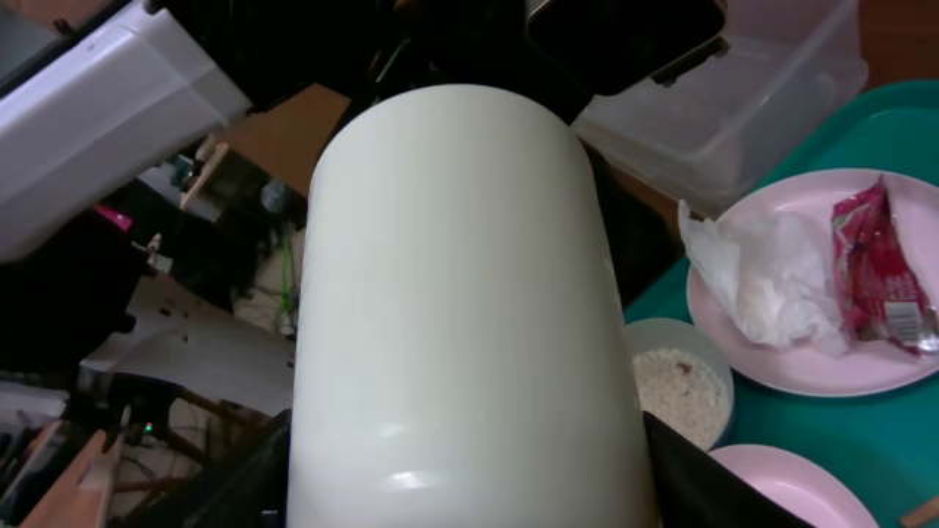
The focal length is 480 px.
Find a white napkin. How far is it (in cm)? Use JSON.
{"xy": [756, 279], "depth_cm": 37.8}
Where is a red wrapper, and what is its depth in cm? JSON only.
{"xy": [881, 272], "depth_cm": 33.2}
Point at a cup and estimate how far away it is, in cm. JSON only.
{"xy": [455, 294], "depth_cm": 7.2}
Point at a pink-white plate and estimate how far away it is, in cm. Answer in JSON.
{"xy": [881, 360], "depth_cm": 31.6}
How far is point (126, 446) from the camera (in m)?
1.527
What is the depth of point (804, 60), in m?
0.356
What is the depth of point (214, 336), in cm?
35.1
